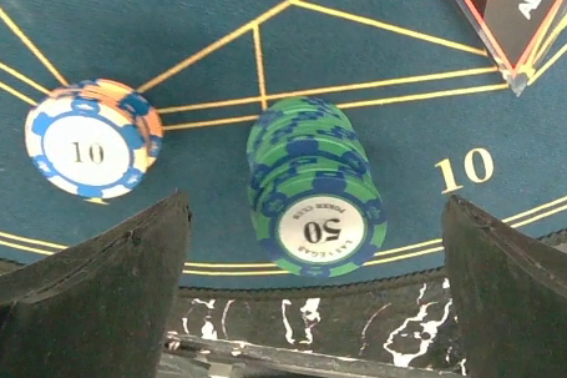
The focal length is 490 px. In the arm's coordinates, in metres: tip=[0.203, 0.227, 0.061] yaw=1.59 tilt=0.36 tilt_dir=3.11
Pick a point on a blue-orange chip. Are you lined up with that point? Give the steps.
Blue-orange chip: at (88, 151)
Where the gripper would land: (313, 208)
Error right in the picture ≈ -0.078 m
Error up in the picture ≈ 0.005 m
Picture right, in the arm's axes = (cos(yaw), sin(yaw)) = (cos(1.59), sin(1.59)) = (-0.019, 1.000)
Picture up, in the arm's axes = (-sin(yaw), cos(yaw)) = (-1.000, -0.019)
Move = error right × picture right + error up × picture up = -0.078 × (-0.019, 1.000) + 0.005 × (-1.000, -0.019) = (-0.004, -0.078) m
New position = tip + move = (0.203, 0.227) + (-0.004, -0.078) = (0.199, 0.149) m
Length of the move = √((-0.004)² + (-0.078)²) = 0.078 m
Lined up (within 0.02 m)? 0.078 ≥ 0.02, so no
